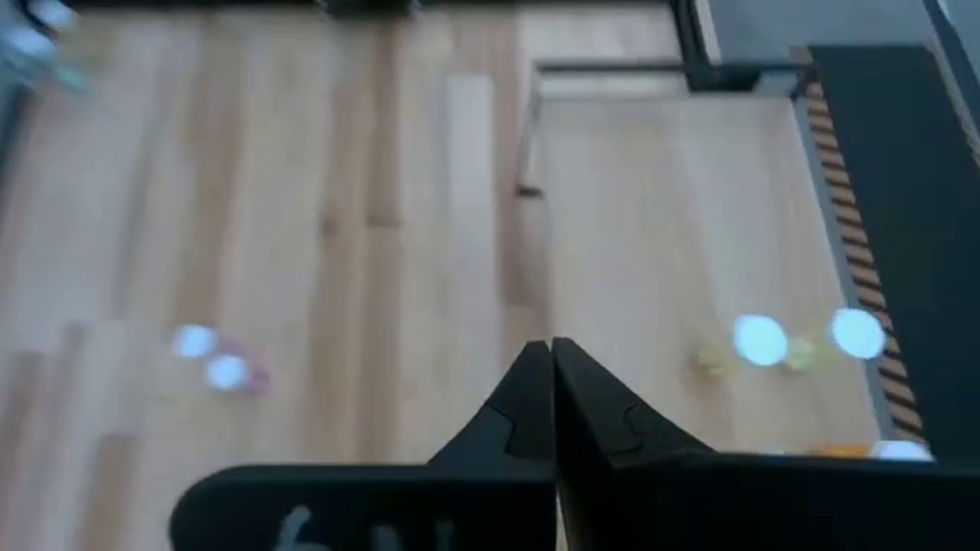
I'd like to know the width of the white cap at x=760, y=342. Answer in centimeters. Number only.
2.9

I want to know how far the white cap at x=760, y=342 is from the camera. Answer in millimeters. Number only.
253

